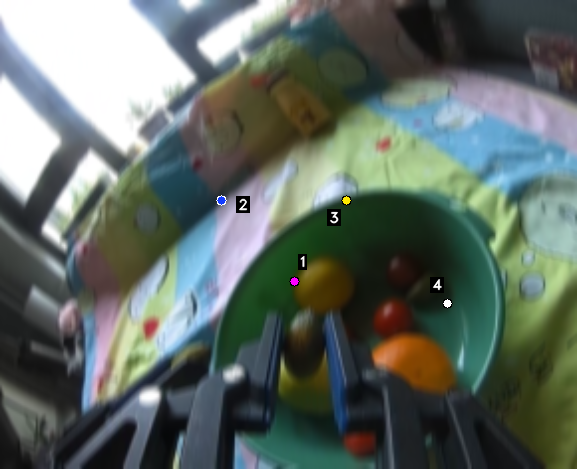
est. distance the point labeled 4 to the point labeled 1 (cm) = 12.7
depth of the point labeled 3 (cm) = 21.7
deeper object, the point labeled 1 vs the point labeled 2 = point labeled 2
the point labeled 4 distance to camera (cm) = 18.0
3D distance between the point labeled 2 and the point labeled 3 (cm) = 40.1
